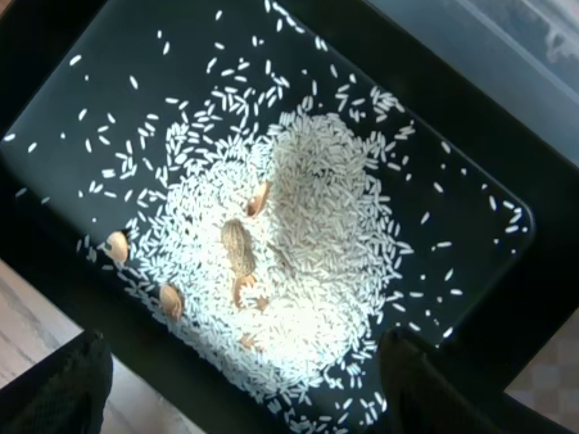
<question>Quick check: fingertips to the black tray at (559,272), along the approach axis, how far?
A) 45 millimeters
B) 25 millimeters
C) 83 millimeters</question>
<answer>C</answer>
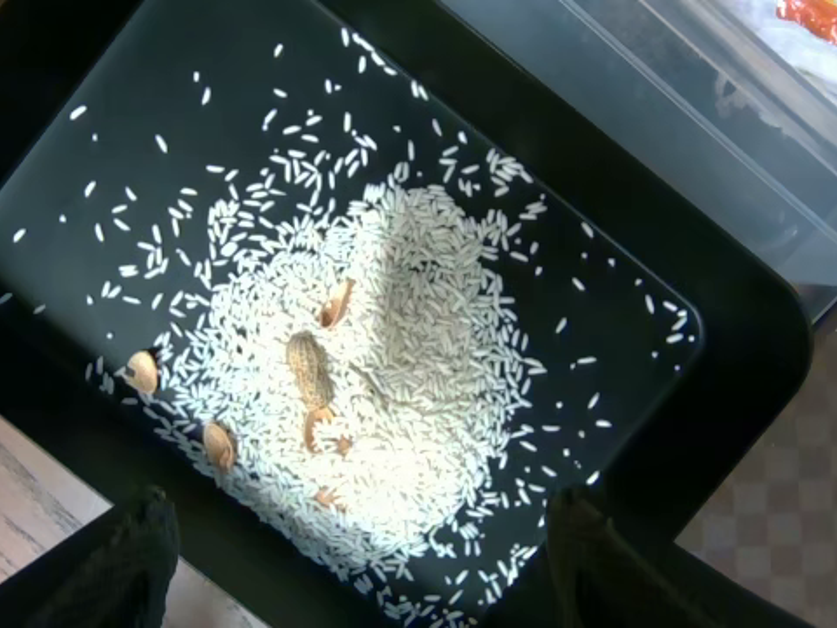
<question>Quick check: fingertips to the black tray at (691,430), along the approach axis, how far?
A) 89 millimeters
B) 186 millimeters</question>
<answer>A</answer>
